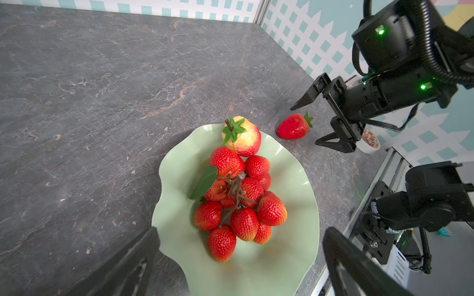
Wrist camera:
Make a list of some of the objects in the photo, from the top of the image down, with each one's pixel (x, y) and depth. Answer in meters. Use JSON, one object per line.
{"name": "red strawberry", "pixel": [296, 126], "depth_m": 0.376}
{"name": "red yellow apple", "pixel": [247, 143], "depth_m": 0.233}
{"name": "red strawberry", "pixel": [226, 160], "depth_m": 0.206}
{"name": "red strawberry", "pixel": [256, 166], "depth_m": 0.246}
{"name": "red strawberry", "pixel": [265, 180], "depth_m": 0.271}
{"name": "red strawberry", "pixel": [253, 189], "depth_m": 0.227}
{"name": "red strawberry", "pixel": [216, 192], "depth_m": 0.225}
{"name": "red strawberry", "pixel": [229, 201], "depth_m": 0.233}
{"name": "red strawberry bunch", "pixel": [239, 203], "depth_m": 0.229}
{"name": "red strawberry", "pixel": [271, 211], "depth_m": 0.206}
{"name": "red strawberry", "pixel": [207, 216], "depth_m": 0.218}
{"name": "red strawberry", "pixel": [244, 222], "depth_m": 0.207}
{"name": "red strawberry", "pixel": [264, 233], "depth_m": 0.234}
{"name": "red strawberry", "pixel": [222, 241], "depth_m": 0.205}
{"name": "light green plate", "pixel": [278, 266], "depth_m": 0.211}

